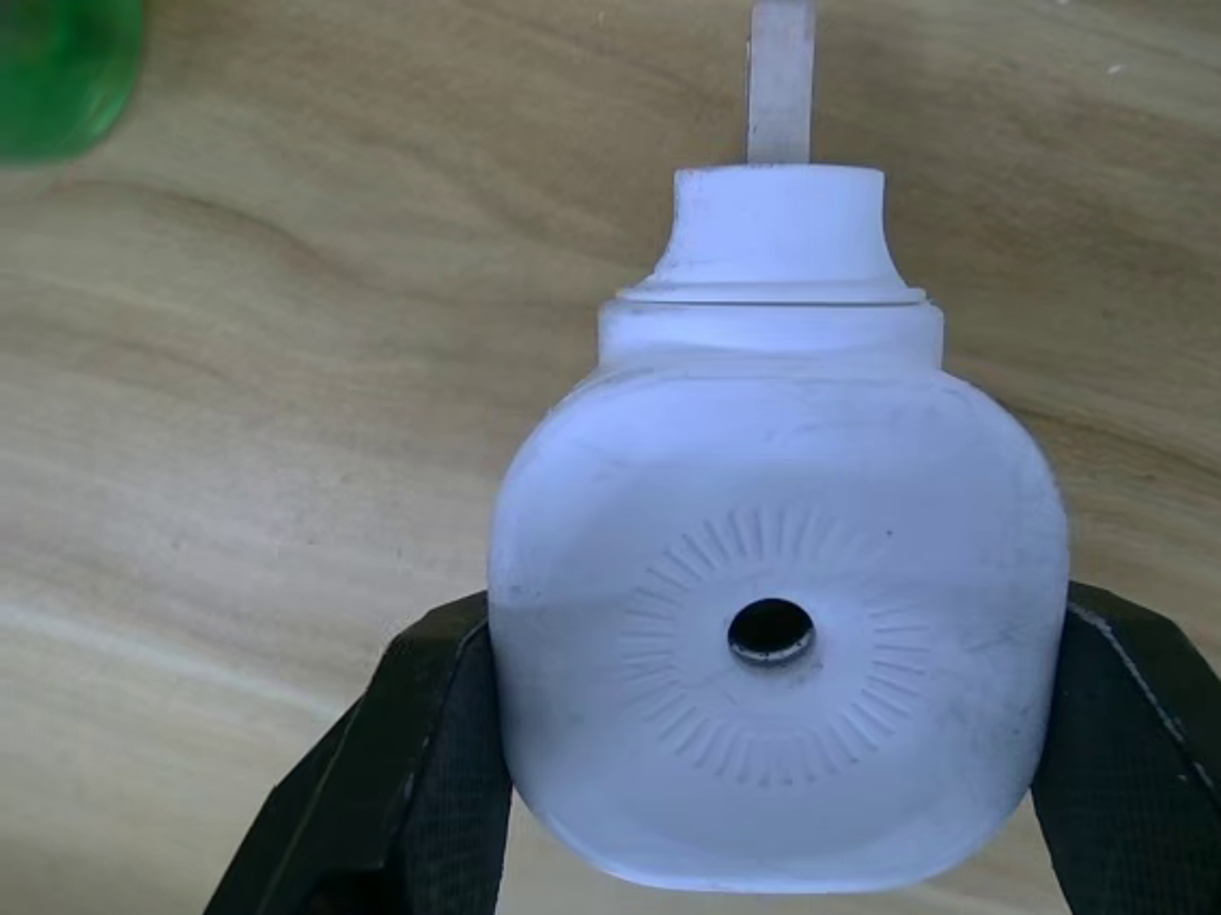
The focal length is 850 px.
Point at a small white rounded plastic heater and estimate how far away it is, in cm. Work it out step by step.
Pixel: (778, 569)
Endpoints: (526, 445), (1034, 445)
Size in the image = 1034 − 526 = 508 px
True size ≈ 4.8 cm
Depth = focal length × true size ÷ size in the image = 850 × 4.8 ÷ 508 = 8.0 cm
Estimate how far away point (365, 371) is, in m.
0.12
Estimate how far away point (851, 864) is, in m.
0.09
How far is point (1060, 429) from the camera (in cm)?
11.7
